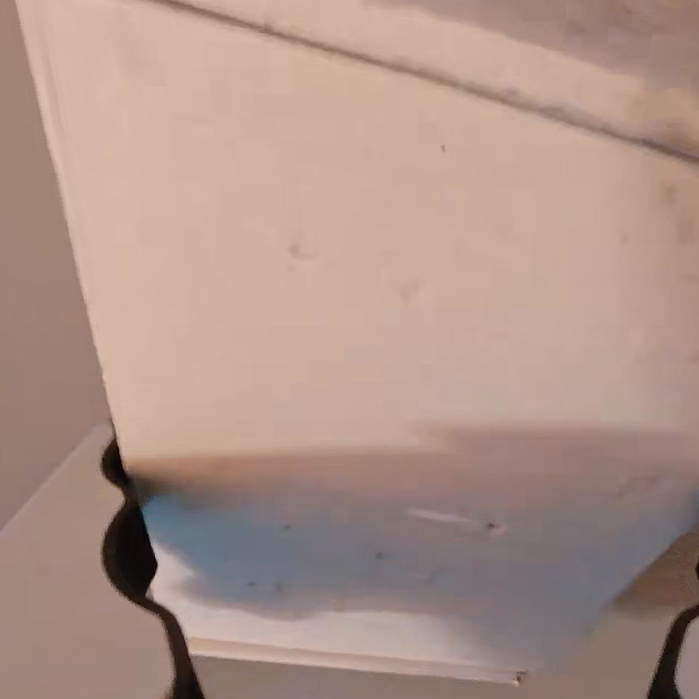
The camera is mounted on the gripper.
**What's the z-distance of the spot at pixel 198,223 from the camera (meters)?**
0.079

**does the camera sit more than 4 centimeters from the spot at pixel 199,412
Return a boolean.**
True

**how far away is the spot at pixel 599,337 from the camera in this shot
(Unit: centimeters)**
8.1

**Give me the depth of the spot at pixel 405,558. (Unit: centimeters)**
11.8

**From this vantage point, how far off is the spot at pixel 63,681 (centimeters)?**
7.0

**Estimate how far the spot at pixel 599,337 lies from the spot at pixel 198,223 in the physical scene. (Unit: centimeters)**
5.2

